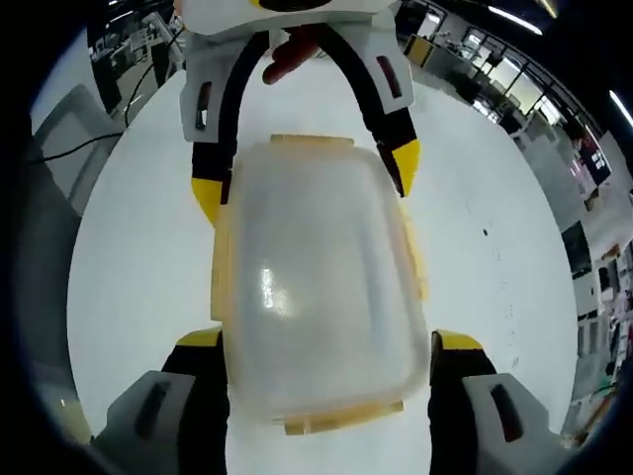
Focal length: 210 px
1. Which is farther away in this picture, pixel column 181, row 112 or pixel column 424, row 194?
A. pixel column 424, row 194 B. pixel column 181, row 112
A. pixel column 424, row 194
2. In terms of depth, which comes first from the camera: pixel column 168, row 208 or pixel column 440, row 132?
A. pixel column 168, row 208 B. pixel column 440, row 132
A. pixel column 168, row 208
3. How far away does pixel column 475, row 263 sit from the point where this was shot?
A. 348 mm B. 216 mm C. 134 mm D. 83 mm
B. 216 mm
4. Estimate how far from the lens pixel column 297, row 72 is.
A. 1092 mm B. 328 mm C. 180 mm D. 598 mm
B. 328 mm
